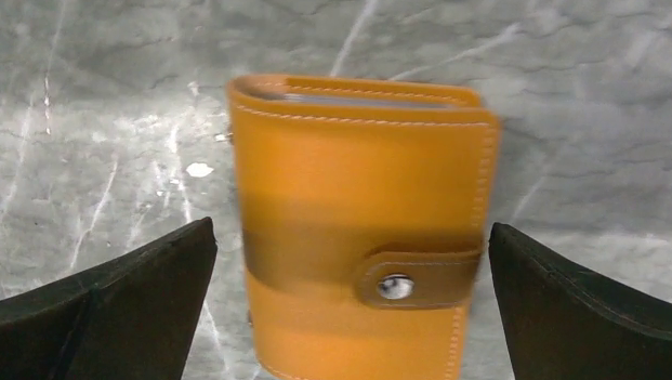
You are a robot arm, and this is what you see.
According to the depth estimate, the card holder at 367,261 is thirteen centimetres from the camera.
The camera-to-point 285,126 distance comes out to twelve centimetres.
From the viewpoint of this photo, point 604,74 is thirteen centimetres away.
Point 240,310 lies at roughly nineteen centimetres from the camera.
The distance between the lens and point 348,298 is fourteen centimetres.
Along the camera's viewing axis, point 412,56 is thirteen centimetres out.
